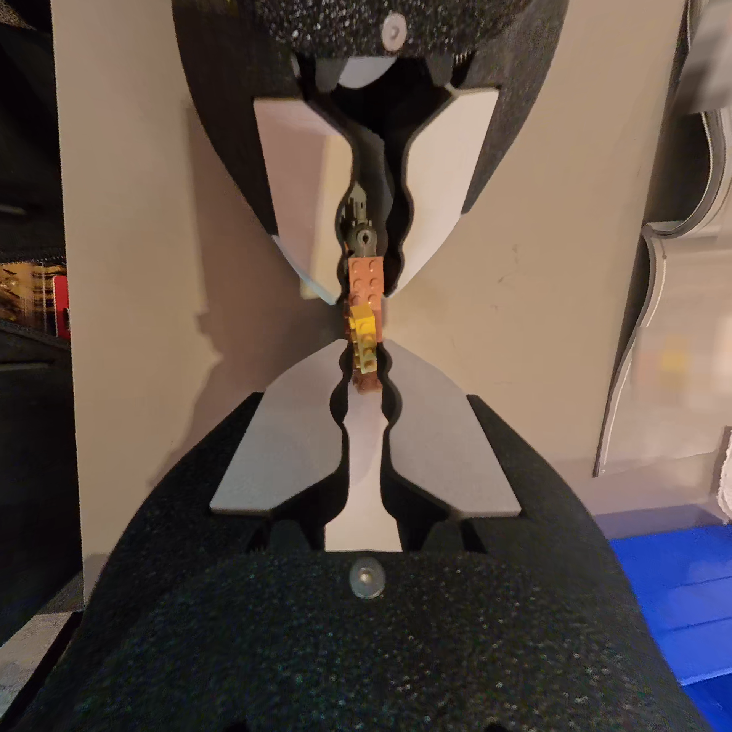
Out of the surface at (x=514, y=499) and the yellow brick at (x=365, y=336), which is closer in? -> the surface at (x=514, y=499)
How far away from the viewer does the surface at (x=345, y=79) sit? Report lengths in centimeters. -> 12 cm
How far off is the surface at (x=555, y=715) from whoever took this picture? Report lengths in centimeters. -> 4 cm
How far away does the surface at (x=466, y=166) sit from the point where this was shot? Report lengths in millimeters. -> 105 mm
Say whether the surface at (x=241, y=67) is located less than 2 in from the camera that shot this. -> no
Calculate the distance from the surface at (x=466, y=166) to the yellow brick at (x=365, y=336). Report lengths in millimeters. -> 70 mm
